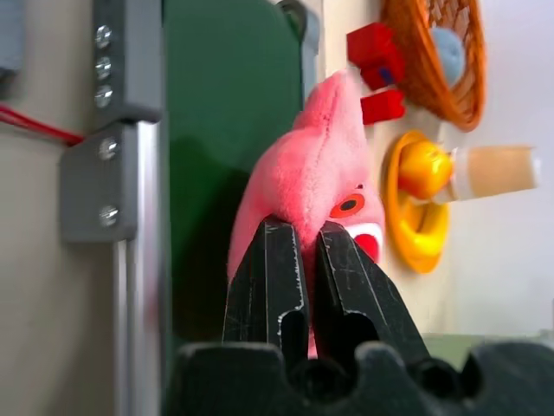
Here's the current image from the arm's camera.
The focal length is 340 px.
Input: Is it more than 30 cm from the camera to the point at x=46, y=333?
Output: No.
